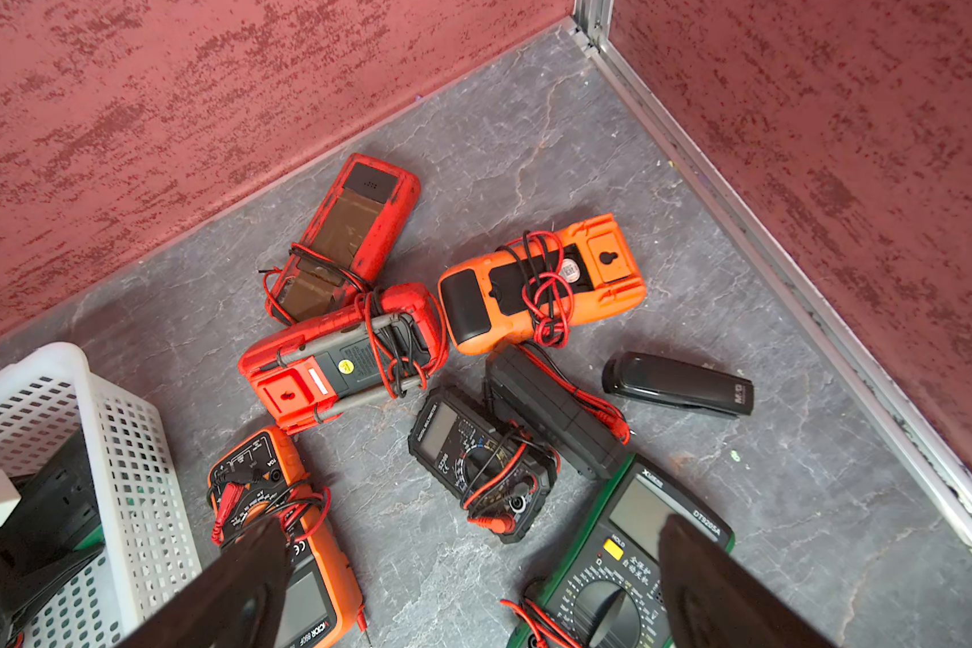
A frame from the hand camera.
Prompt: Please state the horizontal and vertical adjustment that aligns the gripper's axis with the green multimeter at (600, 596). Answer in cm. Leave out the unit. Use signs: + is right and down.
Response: 9, 19

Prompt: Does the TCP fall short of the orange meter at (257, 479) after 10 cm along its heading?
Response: yes

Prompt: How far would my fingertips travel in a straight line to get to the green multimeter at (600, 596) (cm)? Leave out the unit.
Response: 24

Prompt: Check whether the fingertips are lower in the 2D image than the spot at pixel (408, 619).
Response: no

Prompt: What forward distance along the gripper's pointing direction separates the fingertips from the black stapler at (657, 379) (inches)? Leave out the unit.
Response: 7

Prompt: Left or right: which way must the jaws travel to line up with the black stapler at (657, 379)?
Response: right

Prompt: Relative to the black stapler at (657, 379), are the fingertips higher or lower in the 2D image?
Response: lower

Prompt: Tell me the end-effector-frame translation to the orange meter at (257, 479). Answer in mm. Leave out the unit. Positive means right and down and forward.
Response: -181, 172, 174

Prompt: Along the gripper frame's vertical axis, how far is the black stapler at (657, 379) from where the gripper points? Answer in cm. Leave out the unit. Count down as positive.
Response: 8

